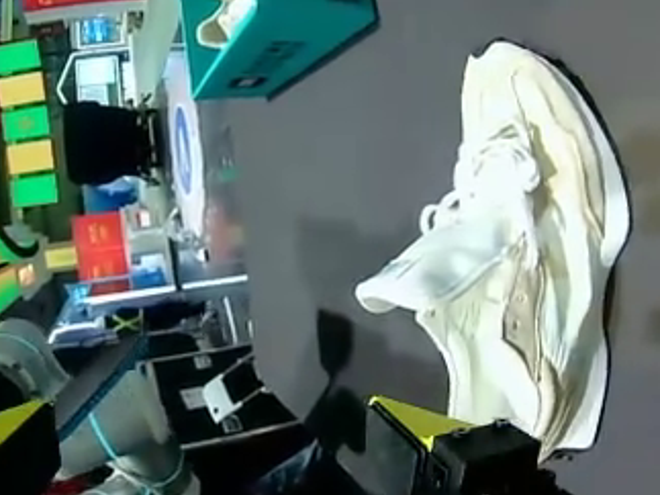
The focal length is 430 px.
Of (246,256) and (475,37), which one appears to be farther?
(246,256)

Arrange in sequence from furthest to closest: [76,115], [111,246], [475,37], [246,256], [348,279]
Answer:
[111,246] > [76,115] > [246,256] > [348,279] > [475,37]

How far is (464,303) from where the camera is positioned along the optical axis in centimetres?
28.7

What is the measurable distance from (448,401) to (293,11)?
16.56 inches

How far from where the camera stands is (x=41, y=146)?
245.77 inches

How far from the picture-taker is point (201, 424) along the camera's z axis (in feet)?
6.878

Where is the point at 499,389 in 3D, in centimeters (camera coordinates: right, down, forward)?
(11.9, 9.1, 26.5)

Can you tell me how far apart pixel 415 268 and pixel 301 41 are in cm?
37.1

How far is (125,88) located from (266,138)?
736.5 centimetres

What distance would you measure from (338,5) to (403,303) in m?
0.344

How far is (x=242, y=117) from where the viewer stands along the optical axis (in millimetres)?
893

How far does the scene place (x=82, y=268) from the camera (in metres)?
6.251

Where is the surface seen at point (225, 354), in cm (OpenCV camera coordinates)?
(-68.2, 72.4, 279.6)

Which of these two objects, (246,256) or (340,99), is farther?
(246,256)

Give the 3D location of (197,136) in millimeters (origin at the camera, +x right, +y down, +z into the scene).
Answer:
(-1388, -1210, 4396)

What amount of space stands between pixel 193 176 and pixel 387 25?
4.598 meters

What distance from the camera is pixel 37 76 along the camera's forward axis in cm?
604.5

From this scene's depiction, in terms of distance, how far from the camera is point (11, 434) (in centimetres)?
7.0

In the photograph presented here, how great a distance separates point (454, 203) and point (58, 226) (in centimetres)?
789.8

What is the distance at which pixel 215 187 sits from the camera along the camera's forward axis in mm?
4198

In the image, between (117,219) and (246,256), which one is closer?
(246,256)

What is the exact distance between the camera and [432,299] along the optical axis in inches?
7.56

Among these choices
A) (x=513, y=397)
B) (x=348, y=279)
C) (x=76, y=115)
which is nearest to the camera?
(x=513, y=397)
